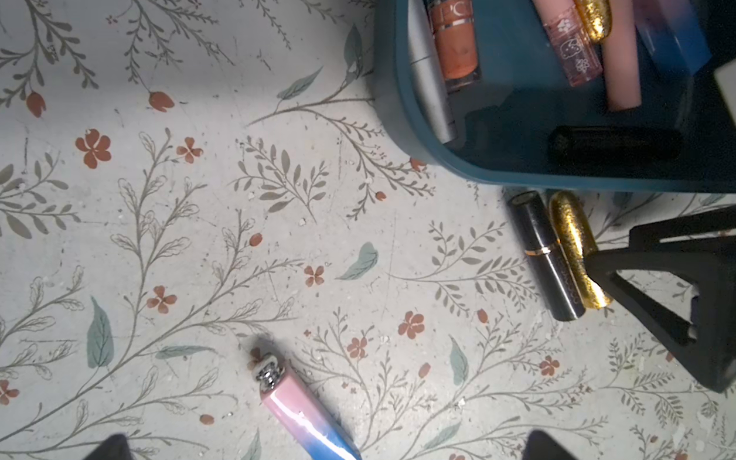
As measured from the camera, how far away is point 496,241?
25.8 cm

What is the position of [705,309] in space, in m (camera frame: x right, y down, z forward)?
(0.139, 0.031, 0.182)

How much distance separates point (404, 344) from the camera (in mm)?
246

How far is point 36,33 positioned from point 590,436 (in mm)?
404

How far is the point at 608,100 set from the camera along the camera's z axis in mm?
261

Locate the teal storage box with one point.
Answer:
(389, 60)

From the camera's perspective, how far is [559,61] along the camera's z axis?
0.826ft

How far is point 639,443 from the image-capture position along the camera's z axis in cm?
31.1

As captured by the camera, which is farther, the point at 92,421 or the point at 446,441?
the point at 446,441

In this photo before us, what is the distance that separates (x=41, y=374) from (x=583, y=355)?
330 millimetres

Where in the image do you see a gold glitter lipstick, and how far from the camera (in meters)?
(576, 249), 0.249 meters

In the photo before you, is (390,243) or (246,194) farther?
(390,243)

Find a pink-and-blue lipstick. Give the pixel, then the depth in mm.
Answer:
[308,425], 211 mm

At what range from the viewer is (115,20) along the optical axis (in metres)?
0.18

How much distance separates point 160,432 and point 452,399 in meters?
0.17

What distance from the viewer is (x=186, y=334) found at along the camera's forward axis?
0.674ft

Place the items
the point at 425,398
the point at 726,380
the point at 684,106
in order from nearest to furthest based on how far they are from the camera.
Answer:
the point at 726,380 → the point at 425,398 → the point at 684,106

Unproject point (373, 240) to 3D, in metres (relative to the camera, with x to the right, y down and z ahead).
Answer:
(0.002, 0.006, 0.233)

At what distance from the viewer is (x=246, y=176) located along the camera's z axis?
0.21 meters

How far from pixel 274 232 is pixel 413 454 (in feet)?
0.53
